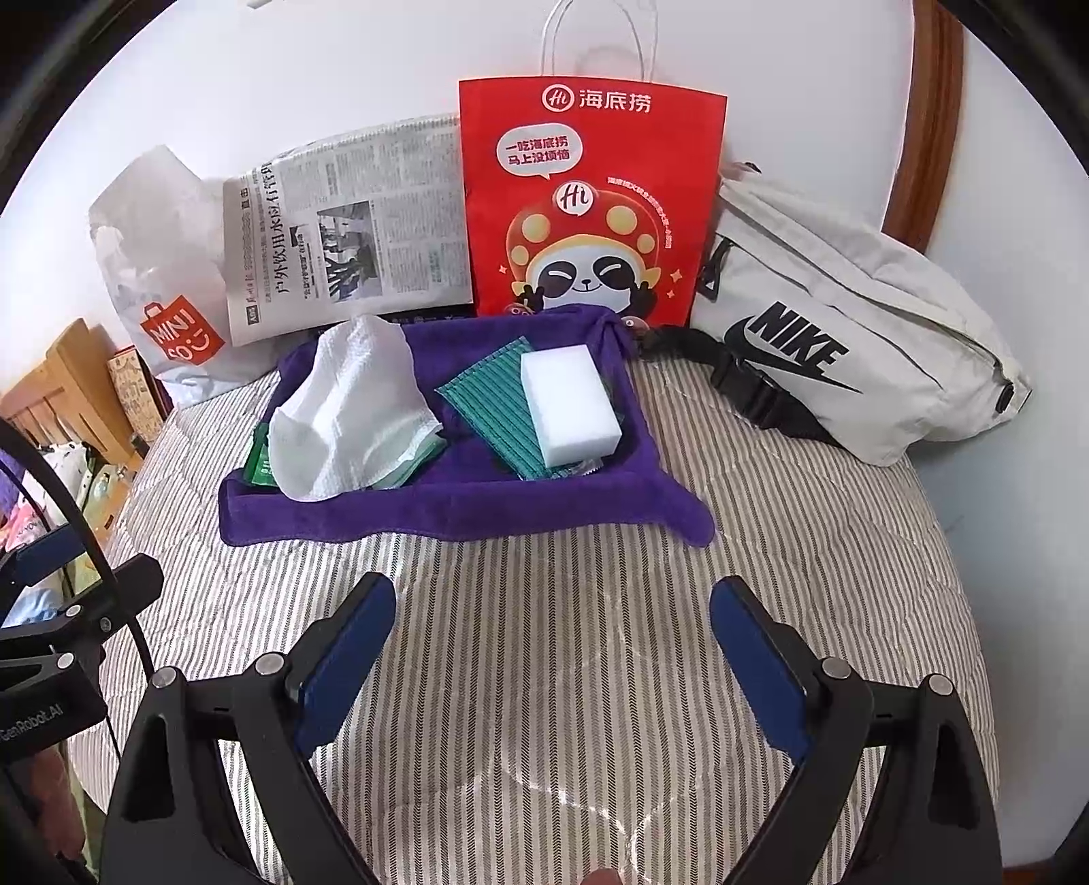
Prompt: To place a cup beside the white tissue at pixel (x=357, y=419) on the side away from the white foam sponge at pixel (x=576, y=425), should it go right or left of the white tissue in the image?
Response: Left

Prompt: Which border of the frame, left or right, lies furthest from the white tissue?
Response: Right

